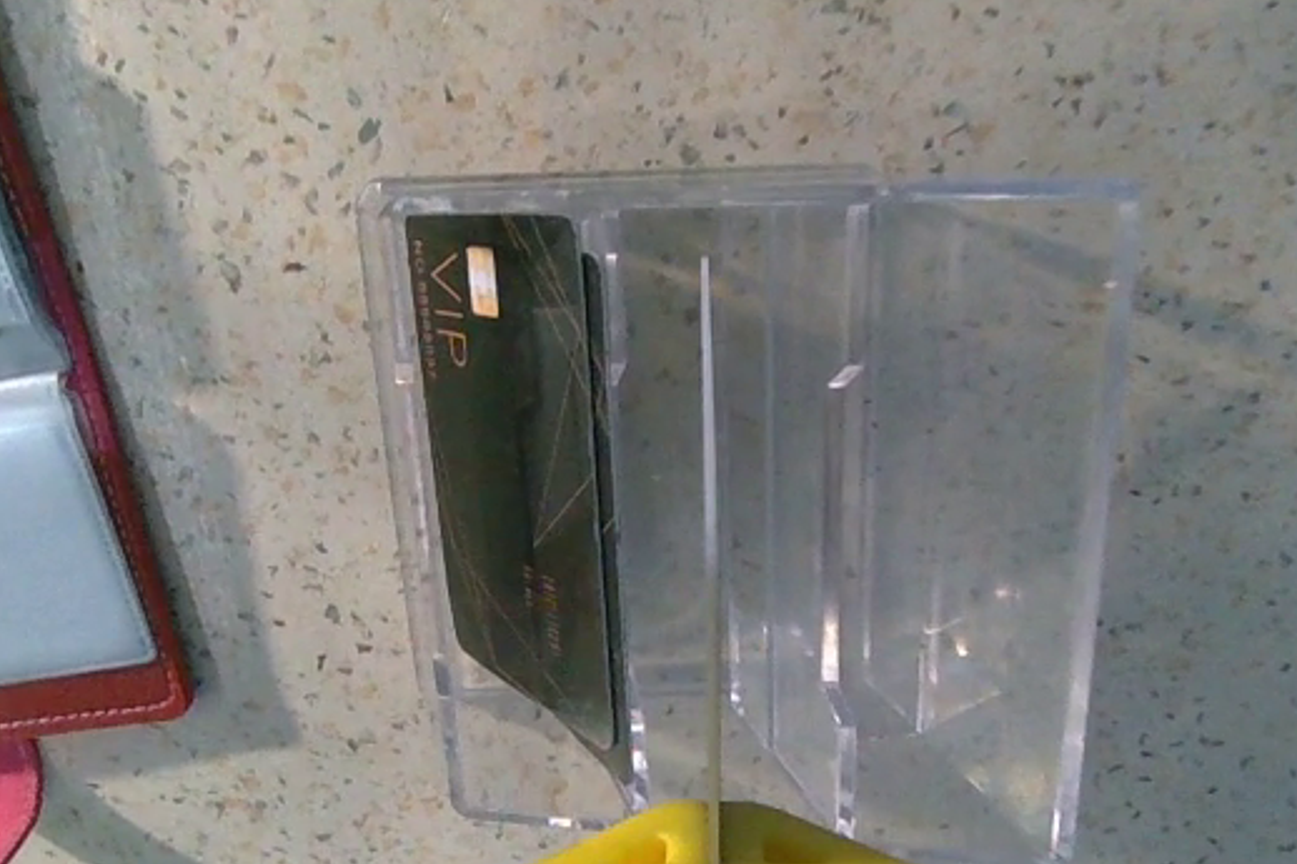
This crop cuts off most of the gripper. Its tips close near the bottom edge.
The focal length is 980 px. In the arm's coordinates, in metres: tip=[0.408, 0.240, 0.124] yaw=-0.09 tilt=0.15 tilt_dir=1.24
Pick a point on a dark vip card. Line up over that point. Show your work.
Dark vip card: pixel (512, 454)
Going straight down, the gripper lands at: (693, 493)
Offset right in the picture ≈ -0.030 m
Offset up in the picture ≈ 0.017 m
Picture right, in the arm's axes = (cos(yaw), sin(yaw)) = (cos(-0.09), sin(-0.09)) = (0.996, -0.090)
Picture up, in the arm's axes = (-sin(yaw), cos(yaw)) = (0.090, 0.996)
Move = offset right × picture right + offset up × picture up = -0.030 × (0.996, -0.090) + 0.017 × (0.090, 0.996) = (-0.028, 0.020) m
New position = tip + move = (0.408, 0.240) + (-0.028, 0.020) = (0.380, 0.260) m
Distance to move = √((-0.028)² + 0.020²) = 0.034 m
Lined up already (within 0.02 m)? 0.034 ≥ 0.02, so no
